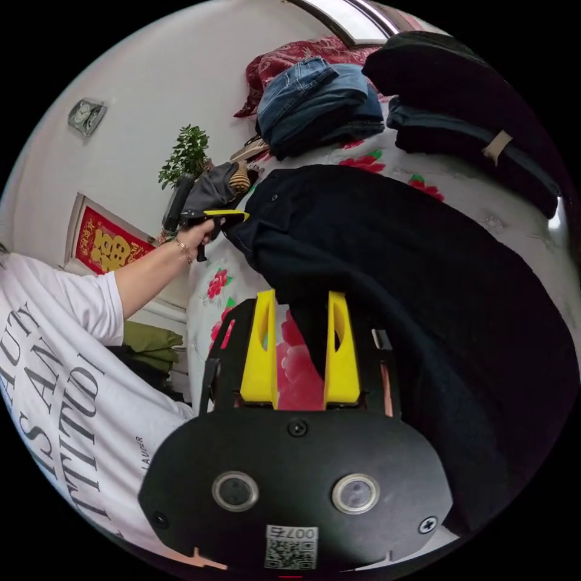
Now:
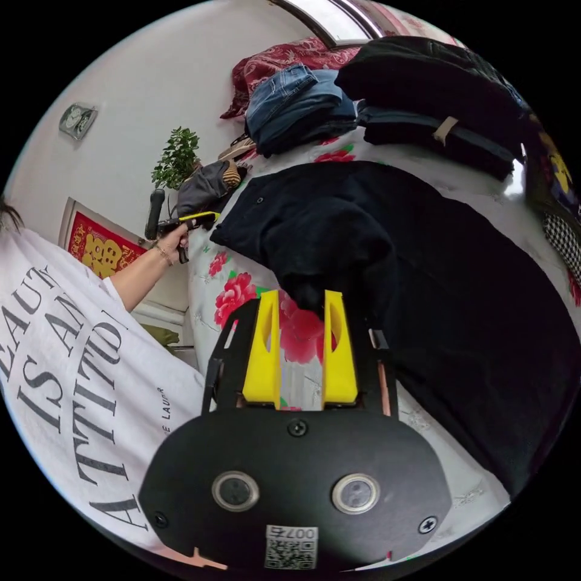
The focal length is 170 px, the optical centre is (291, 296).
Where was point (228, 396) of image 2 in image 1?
on the gripper
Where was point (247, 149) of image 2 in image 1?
[261, 150]
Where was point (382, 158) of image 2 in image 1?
[417, 170]
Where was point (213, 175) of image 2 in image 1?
[220, 179]
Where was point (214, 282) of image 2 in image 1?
[211, 307]
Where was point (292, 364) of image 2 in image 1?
hidden
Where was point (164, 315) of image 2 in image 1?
[172, 313]
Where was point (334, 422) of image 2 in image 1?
on the gripper
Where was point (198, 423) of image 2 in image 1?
on the gripper
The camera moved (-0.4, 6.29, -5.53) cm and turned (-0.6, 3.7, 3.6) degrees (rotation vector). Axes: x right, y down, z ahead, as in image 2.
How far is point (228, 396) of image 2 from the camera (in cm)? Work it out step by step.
Same point in image 1: it moves with the camera, so can't triangulate
Estimated depth ≈ 5.9 cm
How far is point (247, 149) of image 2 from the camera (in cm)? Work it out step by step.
Same point in image 1: (261, 150)
Lens distortion: too large to triangulate
Estimated depth ≈ 69.5 cm
